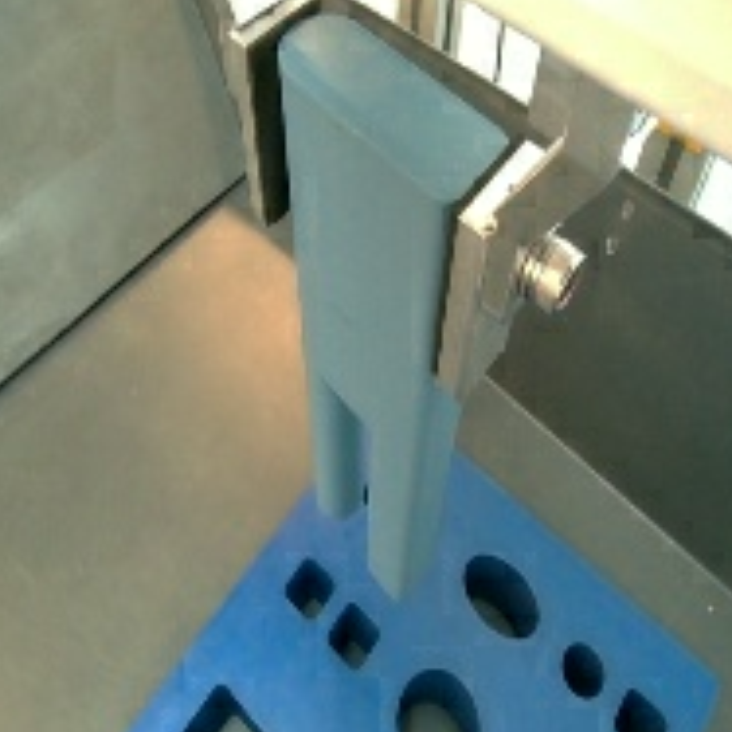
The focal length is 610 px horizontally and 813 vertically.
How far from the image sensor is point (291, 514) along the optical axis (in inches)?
14.94

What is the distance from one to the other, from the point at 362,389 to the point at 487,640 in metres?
0.226

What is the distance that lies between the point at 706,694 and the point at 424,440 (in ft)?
0.904

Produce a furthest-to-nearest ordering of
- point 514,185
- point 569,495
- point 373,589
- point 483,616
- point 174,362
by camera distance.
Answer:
point 174,362 → point 569,495 → point 483,616 → point 373,589 → point 514,185

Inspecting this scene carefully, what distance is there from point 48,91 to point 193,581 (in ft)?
1.108

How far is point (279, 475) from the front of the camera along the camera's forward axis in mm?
446

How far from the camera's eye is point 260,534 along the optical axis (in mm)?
425

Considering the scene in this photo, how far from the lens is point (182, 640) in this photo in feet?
1.277

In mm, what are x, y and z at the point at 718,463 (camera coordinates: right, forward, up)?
(222, 392, -47)

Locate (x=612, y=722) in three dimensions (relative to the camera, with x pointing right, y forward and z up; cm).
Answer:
(13.2, 32.6, -14.3)

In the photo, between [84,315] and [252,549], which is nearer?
[252,549]

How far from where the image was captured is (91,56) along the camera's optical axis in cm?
52.8

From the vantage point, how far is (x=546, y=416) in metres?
0.471

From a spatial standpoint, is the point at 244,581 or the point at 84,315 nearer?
the point at 244,581

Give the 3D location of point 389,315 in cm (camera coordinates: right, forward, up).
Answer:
(0.5, 13.8, 0.8)

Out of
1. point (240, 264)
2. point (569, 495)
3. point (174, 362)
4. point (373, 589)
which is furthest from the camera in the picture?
point (240, 264)

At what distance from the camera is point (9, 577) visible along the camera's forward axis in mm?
405

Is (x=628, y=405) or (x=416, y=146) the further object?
(x=628, y=405)

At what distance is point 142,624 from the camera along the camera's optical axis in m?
0.394

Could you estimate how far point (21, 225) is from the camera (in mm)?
490

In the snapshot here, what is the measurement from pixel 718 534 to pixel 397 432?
0.342m

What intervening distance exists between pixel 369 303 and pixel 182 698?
0.259 metres

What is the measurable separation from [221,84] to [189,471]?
0.300m
